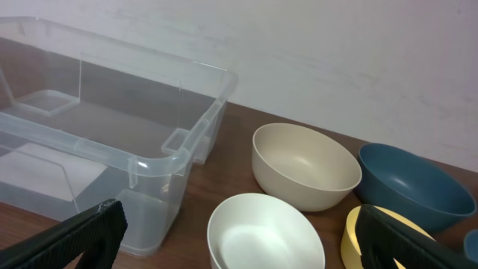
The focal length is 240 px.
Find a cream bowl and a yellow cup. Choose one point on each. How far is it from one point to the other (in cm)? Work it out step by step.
Cream bowl: at (308, 172), depth ~ 42.3 cm
Yellow cup: at (351, 252), depth ~ 26.5 cm
Offset across the image ~ 6.4 cm
Depth offset = 42.3 - 26.5 = 15.8 cm
Total distance = sqrt(offset across the image**2 + depth offset**2) = sqrt(6.4**2 + 15.8**2) = 17.0 cm
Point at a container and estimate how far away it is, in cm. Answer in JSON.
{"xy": [113, 104], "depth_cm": 46.0}
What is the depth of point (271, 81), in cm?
56.7
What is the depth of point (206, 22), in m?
0.528
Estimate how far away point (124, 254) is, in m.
0.242
